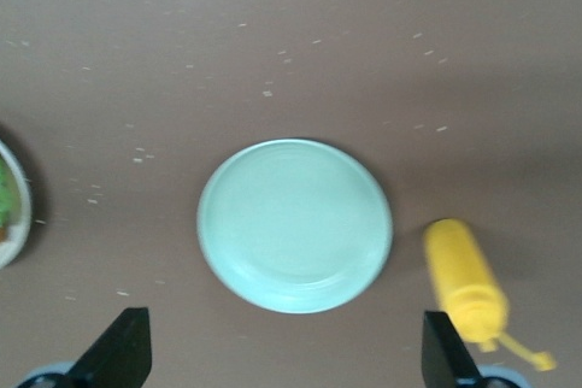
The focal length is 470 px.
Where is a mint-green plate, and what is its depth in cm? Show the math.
Pixel: (297, 218)
Opposite edges: (198, 225), (391, 225)
Apparent span = 391 − 198 = 193 px
Actual span ≈ 20.1 cm
Distance from the camera = focal length × actual span ÷ apparent span = 470 × 20.1 ÷ 193 = 48.9 cm
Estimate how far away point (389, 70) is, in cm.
45.5
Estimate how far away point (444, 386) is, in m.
0.122
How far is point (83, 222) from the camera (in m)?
0.529
